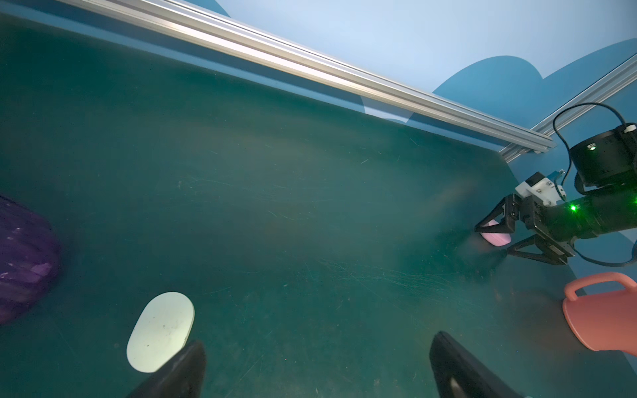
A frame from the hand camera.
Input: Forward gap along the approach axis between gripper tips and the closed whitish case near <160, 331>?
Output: 0.064 meters.
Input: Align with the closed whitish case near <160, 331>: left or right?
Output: Left, that's it.
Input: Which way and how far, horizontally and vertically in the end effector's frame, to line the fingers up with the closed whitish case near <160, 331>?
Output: You'd move 0.129 meters to the left and 0.077 meters down.
